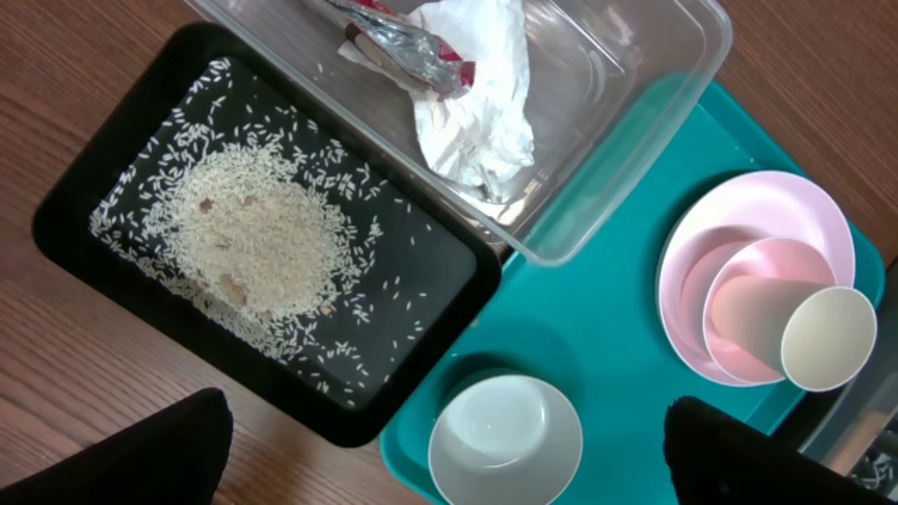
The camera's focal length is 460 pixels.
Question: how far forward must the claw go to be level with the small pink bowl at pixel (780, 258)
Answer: The small pink bowl is 25.4 cm ahead.

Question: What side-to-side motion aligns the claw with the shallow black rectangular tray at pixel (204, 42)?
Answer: Just about 17.2 cm left.

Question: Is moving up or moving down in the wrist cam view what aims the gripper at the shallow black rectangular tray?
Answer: Shift up, then it points at the shallow black rectangular tray.

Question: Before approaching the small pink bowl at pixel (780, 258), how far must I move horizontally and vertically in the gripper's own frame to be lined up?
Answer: The alignment correction needed for the small pink bowl at pixel (780, 258) in the gripper frame is 26.5 cm right and 9.1 cm down.

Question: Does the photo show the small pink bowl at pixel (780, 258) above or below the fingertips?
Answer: In the photo, the small pink bowl at pixel (780, 258) is above the fingertips.

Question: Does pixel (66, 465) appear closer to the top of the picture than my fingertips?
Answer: No.

